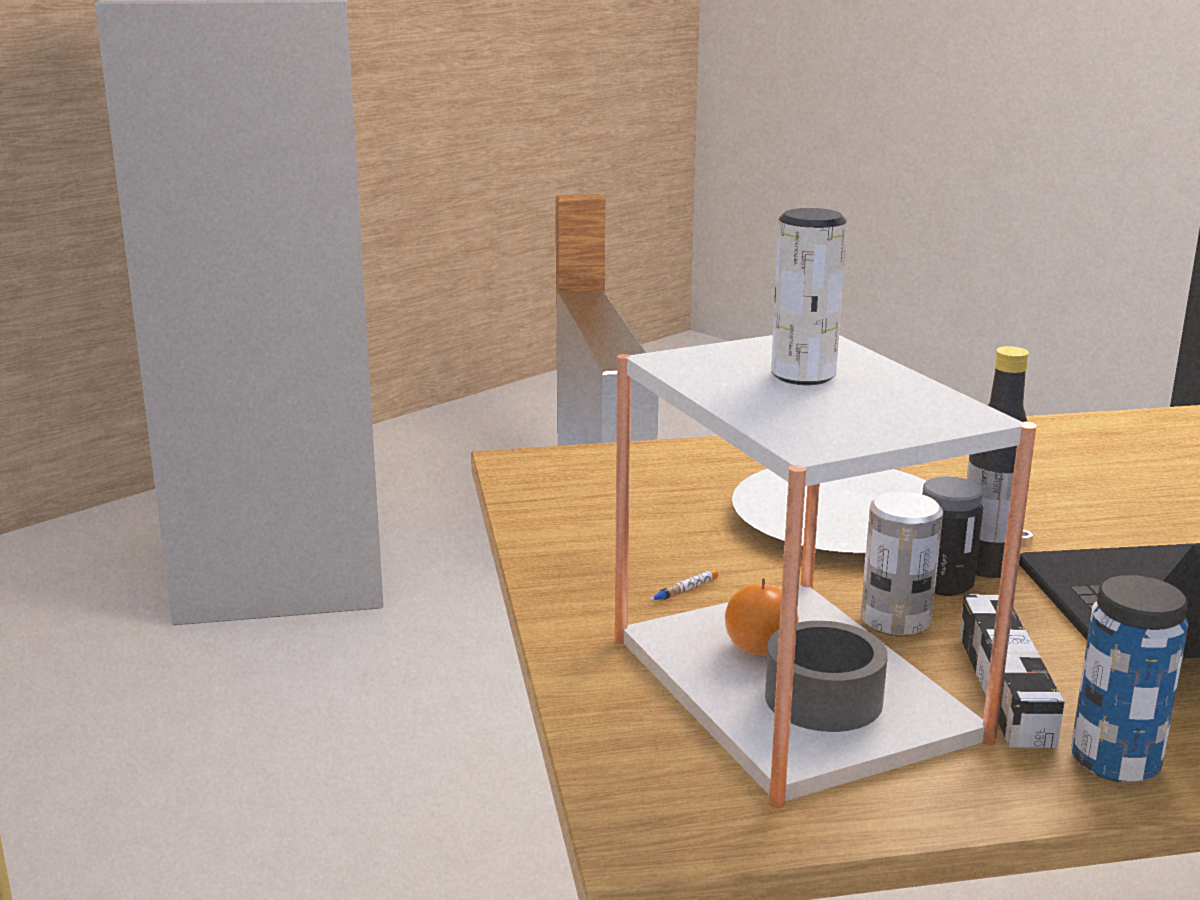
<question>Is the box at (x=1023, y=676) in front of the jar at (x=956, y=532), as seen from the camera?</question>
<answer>yes</answer>
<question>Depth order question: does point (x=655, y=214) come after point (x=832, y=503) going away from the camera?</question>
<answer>yes</answer>
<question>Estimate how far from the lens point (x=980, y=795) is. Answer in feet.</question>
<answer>roughly 3.5ft</answer>
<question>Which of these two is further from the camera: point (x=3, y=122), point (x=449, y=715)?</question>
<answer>point (x=3, y=122)</answer>
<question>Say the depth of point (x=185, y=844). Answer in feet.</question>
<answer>roughly 7.3ft</answer>
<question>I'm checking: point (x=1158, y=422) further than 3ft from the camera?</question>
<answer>yes</answer>
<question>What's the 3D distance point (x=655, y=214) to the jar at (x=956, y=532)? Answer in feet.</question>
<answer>roughly 10.9ft</answer>
